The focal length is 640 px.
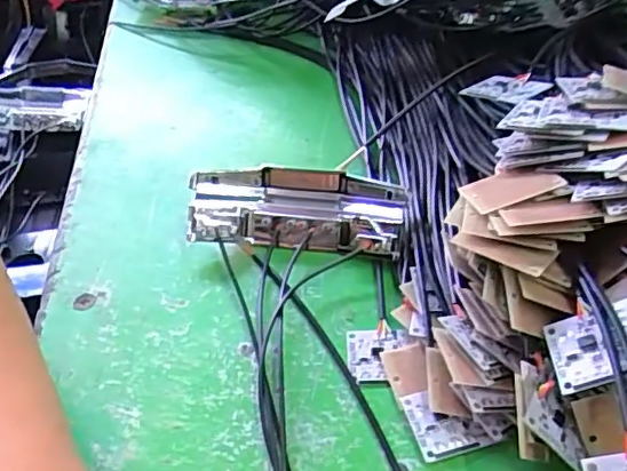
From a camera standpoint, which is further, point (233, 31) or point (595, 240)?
point (233, 31)

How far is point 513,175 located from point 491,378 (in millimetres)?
77

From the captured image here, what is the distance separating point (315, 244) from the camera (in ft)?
0.966

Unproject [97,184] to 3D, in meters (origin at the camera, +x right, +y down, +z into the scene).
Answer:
(-0.114, -0.027, 0.342)

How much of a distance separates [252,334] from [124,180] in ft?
0.425

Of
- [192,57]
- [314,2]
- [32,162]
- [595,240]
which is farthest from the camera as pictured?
[32,162]

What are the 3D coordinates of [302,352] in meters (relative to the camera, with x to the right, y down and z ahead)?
(-0.004, 0.047, 0.259)

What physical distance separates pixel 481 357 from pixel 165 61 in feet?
0.998

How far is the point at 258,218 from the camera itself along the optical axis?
298 mm

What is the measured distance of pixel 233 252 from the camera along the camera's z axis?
0.296 metres

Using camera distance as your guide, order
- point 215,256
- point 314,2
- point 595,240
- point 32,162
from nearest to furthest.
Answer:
point 595,240
point 215,256
point 314,2
point 32,162

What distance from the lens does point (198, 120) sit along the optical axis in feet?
1.269

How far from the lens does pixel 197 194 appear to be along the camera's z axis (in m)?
0.297

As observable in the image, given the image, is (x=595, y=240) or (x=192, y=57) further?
(x=192, y=57)

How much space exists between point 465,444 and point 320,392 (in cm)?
5.5

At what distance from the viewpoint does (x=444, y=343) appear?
0.763 ft

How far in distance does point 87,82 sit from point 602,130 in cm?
45.4

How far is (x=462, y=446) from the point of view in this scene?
226mm

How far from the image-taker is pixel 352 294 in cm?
27.6

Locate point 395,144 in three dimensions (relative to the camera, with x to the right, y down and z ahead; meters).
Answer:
(0.042, -0.047, 0.333)

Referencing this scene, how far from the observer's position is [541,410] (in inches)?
7.99

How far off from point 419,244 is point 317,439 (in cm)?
9.9

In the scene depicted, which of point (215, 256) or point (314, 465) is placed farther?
point (215, 256)
